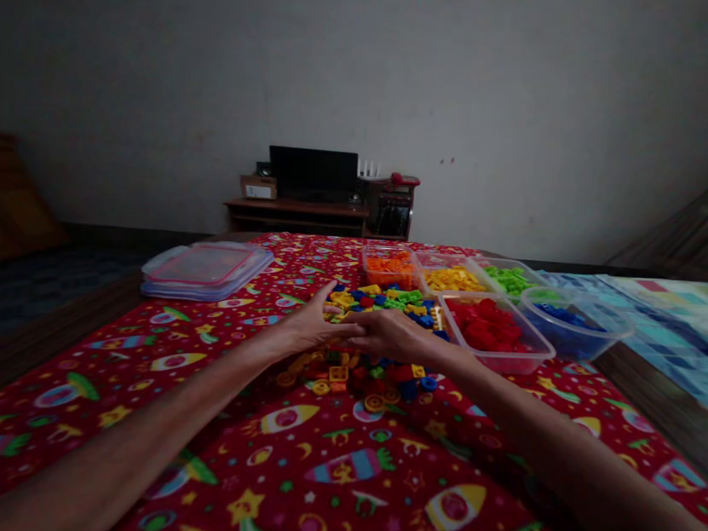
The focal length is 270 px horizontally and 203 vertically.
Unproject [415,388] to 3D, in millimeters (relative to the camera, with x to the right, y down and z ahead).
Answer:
(73, 192, 298)

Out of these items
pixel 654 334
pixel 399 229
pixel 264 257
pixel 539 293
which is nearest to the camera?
pixel 539 293

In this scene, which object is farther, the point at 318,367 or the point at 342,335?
the point at 318,367

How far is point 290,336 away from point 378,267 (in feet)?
0.941

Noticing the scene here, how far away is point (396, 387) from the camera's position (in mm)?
297

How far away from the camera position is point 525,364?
0.325m

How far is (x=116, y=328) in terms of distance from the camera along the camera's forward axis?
1.330 feet

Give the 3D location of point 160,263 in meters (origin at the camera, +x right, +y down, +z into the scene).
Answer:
(-0.343, -0.002, 0.524)

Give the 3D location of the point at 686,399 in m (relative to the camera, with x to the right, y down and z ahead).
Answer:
(0.448, 0.238, 0.299)

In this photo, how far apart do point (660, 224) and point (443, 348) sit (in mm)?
2728

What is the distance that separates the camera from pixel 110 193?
1881mm

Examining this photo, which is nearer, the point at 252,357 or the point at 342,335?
the point at 252,357

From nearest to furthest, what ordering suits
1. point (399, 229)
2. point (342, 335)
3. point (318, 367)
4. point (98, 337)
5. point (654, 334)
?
point (342, 335), point (318, 367), point (98, 337), point (654, 334), point (399, 229)

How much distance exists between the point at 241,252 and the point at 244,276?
0.354 ft

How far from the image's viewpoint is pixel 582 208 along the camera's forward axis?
1.864 metres

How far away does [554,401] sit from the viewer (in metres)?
0.287

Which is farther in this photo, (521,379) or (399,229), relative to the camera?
(399,229)

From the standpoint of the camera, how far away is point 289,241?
2.628 ft

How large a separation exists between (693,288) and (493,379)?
6.724 feet

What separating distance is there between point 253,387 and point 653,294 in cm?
180.8

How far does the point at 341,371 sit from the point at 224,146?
6.728ft

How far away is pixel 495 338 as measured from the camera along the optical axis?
13.97 inches

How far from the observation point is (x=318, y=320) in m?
0.298
